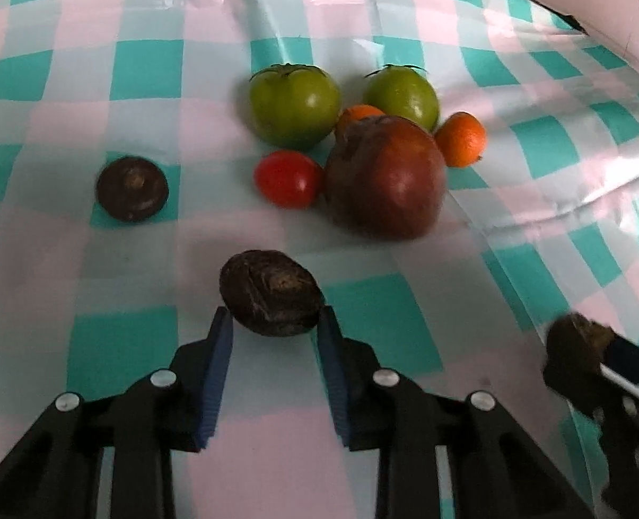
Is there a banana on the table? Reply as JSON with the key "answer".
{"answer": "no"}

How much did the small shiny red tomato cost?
Can't tell from the photo.

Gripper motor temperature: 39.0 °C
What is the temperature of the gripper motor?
The gripper motor is at 39.0 °C.

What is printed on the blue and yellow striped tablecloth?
It's checked in green, pink and white, not striped.

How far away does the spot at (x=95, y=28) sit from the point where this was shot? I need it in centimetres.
16.4 centimeters

